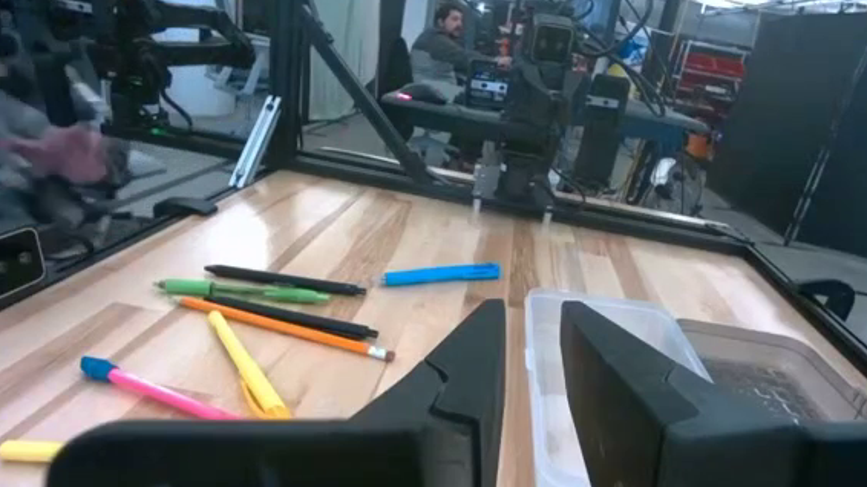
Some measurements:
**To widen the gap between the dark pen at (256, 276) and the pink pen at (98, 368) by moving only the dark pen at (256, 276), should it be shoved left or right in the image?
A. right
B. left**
A.

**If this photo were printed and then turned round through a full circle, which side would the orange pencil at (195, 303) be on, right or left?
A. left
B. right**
A.

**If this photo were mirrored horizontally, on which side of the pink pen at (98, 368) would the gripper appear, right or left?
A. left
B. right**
A.

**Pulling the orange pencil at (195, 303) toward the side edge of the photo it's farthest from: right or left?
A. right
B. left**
A.

